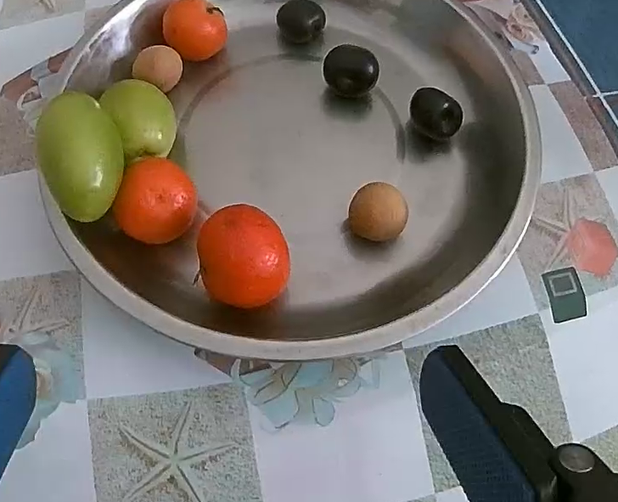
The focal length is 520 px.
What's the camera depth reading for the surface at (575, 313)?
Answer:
roughly 217 millimetres
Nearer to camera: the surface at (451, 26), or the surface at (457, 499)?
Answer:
the surface at (457, 499)
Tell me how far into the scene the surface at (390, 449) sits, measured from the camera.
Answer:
roughly 193 millimetres
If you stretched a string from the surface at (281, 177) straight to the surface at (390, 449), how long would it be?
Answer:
roughly 131 millimetres
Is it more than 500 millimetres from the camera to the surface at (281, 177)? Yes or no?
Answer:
no
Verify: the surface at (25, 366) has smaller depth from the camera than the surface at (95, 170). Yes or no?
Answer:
yes
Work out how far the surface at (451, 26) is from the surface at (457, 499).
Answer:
roughly 227 millimetres
